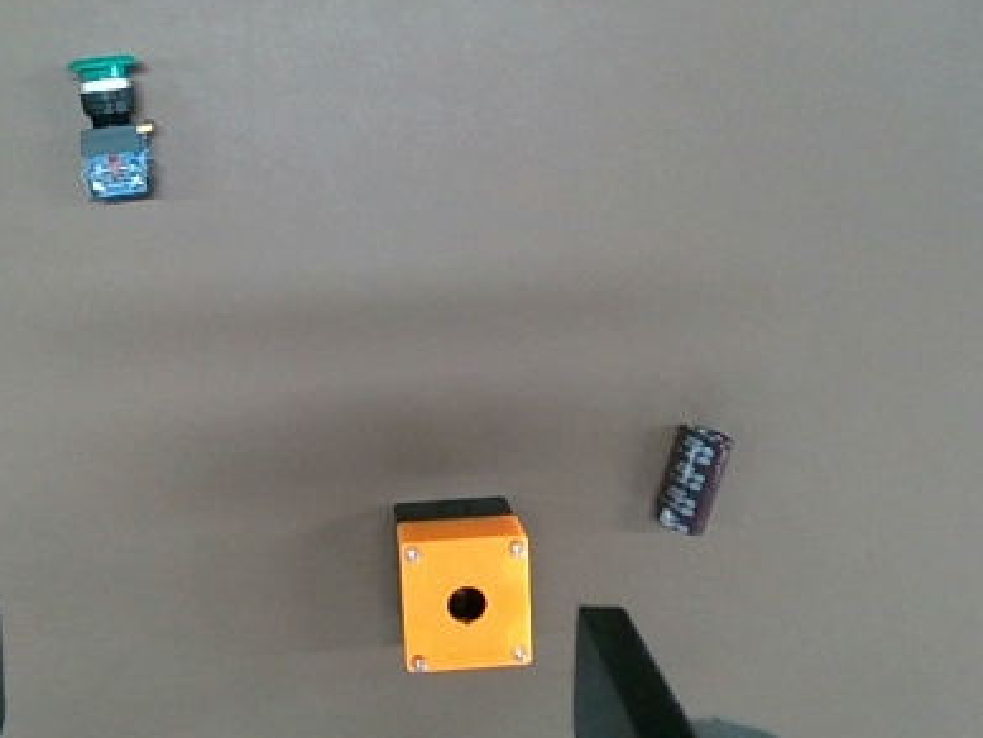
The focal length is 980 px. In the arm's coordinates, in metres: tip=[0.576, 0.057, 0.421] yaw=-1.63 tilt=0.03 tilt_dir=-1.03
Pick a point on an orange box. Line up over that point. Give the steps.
Orange box: at (461, 549)
Where the gripper would land: (323, 302)
Error right in the picture: about 0.076 m
Error up in the picture: about -0.137 m
Picture right, in the arm's axes = (cos(yaw), sin(yaw)) = (cos(-1.63), sin(-1.63)) = (-0.059, -0.998)
Picture up, in the arm's axes = (-sin(yaw), cos(yaw)) = (0.998, -0.059)
Move = error right * picture right + error up * picture up = 0.076 * (-0.059, -0.998) + (-0.137) * (0.998, -0.059) = (-0.141, -0.068) m
New position = tip + move = (0.576, 0.057) + (-0.141, -0.068) = (0.435, -0.011) m
Length of the move = sqrt((-0.141)^2 + (-0.068)^2) = 0.157 m
Already lined up (within 0.02 m)? 0.157 >= 0.02, so no
